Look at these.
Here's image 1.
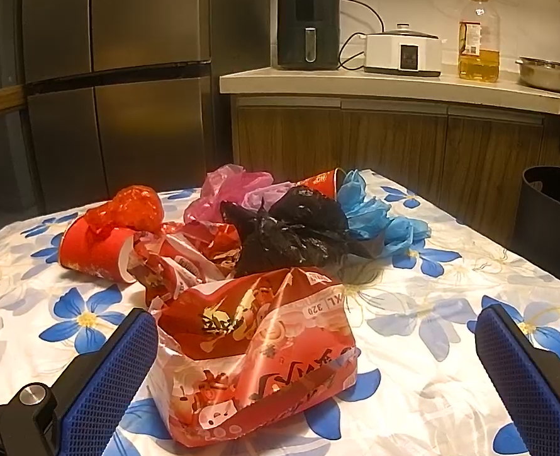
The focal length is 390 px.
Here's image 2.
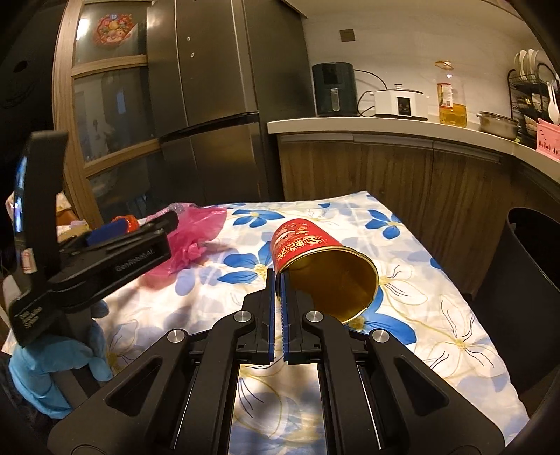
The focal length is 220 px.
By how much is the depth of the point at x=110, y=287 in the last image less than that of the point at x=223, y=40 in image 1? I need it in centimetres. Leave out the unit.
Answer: 94.4
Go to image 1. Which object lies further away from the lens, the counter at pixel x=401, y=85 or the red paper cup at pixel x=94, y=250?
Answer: counter
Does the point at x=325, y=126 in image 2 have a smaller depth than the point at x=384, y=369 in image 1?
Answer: no
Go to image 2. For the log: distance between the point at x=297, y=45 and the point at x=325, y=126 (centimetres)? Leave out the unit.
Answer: 70.7
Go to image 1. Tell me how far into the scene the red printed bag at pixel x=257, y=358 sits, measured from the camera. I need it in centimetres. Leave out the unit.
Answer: 21.6
